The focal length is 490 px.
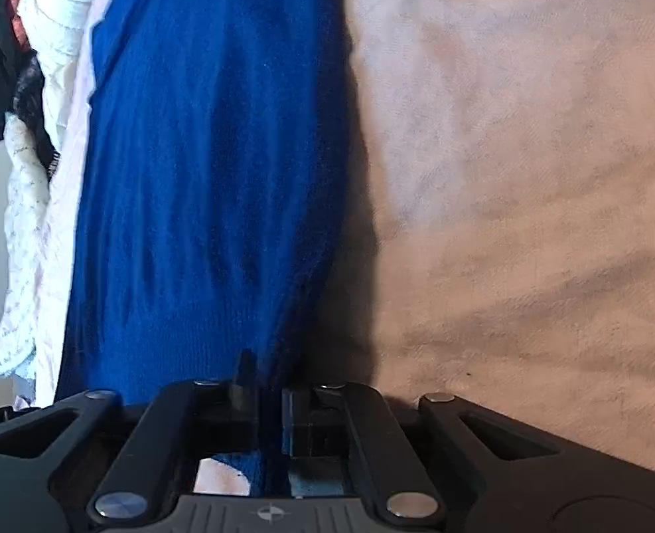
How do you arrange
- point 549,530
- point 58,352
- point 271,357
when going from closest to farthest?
1. point 549,530
2. point 271,357
3. point 58,352

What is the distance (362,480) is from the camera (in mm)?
68

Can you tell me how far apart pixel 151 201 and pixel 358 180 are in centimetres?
17.1

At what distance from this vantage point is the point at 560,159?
3.64 inches

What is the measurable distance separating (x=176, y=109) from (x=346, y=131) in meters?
0.152

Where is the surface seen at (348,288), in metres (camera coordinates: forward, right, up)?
(0.135, 0.006, -0.006)

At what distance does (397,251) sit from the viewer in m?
0.127

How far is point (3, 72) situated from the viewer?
97.4cm

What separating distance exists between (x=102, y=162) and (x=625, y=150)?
40.8 cm

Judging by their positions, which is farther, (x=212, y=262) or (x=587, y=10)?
(x=212, y=262)

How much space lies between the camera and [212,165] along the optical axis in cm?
20.3

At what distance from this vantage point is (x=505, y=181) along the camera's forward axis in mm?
103

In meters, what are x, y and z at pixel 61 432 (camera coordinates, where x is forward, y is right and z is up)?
(0.074, -0.045, -0.030)

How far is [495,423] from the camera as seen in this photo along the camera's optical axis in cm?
8.3

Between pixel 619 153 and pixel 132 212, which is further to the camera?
pixel 132 212

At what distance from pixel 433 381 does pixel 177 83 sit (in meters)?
0.229

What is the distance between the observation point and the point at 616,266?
3.19 inches

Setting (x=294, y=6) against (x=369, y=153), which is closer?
(x=369, y=153)

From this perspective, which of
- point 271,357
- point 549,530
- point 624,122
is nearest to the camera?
point 549,530

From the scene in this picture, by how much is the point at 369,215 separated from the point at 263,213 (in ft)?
0.148

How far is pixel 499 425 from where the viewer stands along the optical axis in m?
0.083

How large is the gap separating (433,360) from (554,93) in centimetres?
6.6

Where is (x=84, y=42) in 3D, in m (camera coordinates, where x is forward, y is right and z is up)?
(0.755, -0.435, 0.409)
